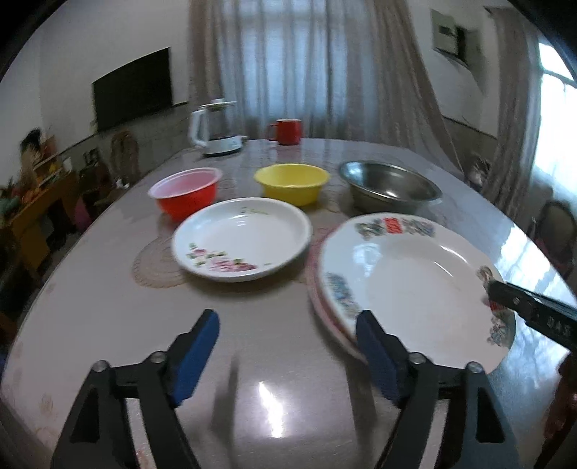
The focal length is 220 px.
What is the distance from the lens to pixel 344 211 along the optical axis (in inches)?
12.73

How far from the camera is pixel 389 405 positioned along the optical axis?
0.12 metres

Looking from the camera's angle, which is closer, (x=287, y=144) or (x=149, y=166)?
(x=287, y=144)

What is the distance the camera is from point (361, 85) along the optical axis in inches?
52.95

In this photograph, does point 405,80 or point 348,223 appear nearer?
point 348,223

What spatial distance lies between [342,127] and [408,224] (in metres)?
1.78

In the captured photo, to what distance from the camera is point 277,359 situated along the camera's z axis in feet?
0.49

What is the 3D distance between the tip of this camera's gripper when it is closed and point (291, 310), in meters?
0.06

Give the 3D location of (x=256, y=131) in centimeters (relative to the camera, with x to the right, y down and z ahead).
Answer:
(-25.8, -100.9, 164.7)

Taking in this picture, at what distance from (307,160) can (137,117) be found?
6.688 ft

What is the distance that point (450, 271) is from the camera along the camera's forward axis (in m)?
0.19

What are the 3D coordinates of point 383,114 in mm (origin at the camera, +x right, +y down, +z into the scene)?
(788, -1123, 1427)

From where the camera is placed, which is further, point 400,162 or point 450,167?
point 450,167

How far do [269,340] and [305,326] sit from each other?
3.2 centimetres

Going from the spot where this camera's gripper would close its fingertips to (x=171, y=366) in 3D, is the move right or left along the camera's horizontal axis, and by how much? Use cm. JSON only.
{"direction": "left", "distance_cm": 4.2}

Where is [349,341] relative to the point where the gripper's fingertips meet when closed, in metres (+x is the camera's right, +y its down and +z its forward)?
(0.039, 0.022, -0.003)

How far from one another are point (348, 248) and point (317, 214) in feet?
0.42

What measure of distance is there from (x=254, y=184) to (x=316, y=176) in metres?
0.12

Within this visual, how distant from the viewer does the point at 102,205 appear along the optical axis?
147.3cm

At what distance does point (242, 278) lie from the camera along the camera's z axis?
183 millimetres

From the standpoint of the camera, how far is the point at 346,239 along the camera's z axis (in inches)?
8.01

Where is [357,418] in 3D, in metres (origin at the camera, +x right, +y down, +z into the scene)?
(0.047, 0.111, 0.111)

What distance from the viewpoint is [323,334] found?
167mm

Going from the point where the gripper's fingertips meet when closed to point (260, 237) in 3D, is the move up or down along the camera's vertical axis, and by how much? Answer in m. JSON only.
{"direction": "up", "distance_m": 0.051}

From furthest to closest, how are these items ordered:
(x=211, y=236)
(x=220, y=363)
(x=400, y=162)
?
(x=400, y=162)
(x=211, y=236)
(x=220, y=363)

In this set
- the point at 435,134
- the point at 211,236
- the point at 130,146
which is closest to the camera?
the point at 211,236

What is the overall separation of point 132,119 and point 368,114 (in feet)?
7.11
